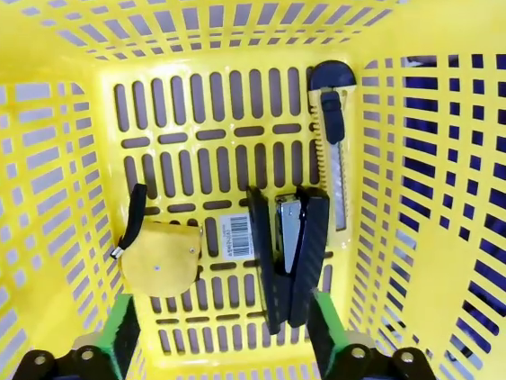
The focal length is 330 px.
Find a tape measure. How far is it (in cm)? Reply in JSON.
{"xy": [160, 257], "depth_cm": 23.7}
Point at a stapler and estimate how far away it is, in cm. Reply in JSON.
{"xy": [289, 256], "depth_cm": 23.9}
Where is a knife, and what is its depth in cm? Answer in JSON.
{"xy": [335, 129], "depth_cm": 21.7}
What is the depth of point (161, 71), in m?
0.216
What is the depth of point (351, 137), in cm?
22.8
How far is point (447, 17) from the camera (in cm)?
10.5
